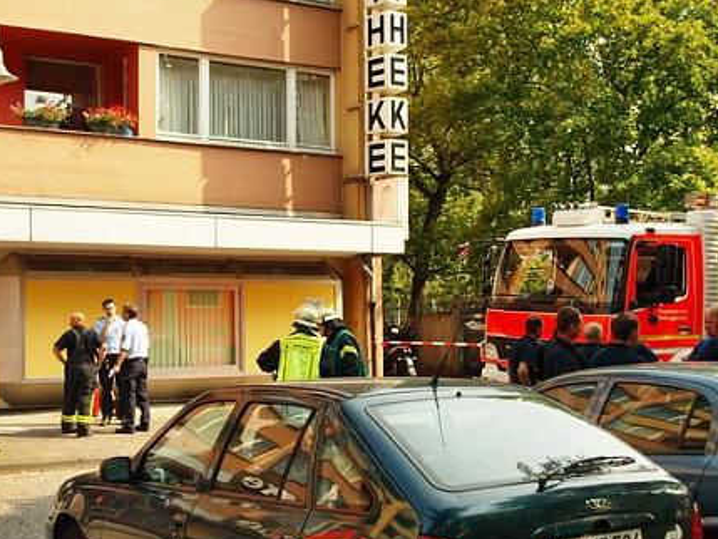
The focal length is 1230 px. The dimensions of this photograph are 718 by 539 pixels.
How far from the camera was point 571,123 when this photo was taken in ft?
107

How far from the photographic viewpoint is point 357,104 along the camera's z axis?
2415cm

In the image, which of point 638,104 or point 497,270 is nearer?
point 497,270

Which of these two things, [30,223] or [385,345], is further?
[385,345]

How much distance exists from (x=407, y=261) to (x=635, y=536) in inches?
1358

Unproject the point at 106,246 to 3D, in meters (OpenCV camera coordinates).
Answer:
(-4.35, -0.38, 21.22)

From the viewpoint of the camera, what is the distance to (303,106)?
2423 centimetres

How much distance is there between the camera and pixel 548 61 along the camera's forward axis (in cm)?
3431

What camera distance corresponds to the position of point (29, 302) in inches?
834

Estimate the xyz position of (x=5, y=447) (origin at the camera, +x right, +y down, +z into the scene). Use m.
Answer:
(-4.65, 2.35, 16.10)

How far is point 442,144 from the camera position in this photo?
3642 centimetres

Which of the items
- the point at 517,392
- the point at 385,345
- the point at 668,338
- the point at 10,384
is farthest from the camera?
the point at 385,345

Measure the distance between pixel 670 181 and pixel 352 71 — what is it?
12.4 metres

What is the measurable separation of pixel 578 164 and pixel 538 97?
2.21 metres

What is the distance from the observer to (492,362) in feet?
59.2

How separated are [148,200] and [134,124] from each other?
1.36m

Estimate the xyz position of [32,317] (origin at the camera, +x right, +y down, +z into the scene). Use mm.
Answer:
(-5645, 829, 21247)

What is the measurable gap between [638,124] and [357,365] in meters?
25.0

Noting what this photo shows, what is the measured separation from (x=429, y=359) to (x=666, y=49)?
11.1 meters

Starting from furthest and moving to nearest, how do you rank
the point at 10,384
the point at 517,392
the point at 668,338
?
the point at 10,384
the point at 668,338
the point at 517,392

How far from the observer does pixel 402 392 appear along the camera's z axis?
5.50 metres

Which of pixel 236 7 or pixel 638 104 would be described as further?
pixel 638 104

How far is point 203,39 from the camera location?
2273 cm
